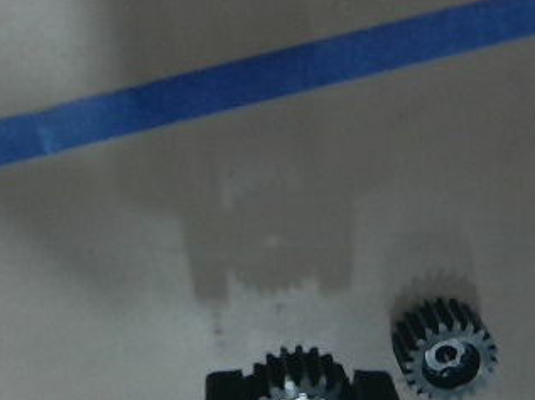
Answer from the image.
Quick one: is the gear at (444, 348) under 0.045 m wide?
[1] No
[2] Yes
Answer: [2]
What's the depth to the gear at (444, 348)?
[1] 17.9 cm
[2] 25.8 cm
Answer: [1]
